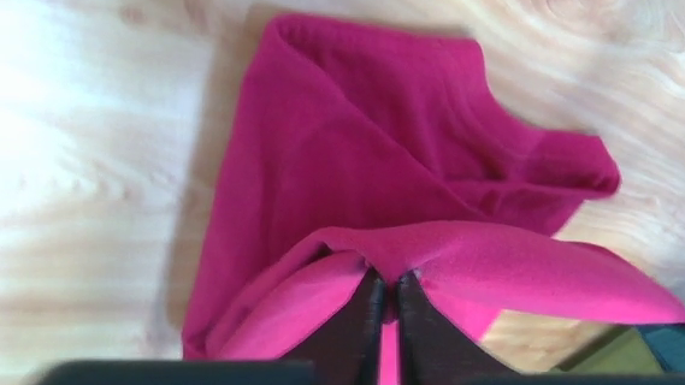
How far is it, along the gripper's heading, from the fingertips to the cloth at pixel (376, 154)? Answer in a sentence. The gripper's remaining advance to be level with the cloth at pixel (376, 154) is 88 millimetres.
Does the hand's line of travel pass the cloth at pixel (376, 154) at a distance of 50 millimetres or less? Yes
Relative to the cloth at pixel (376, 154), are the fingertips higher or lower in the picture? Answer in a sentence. The fingertips are lower in the picture.
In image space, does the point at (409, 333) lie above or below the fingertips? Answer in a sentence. In the image, the point at (409, 333) is below the fingertips.
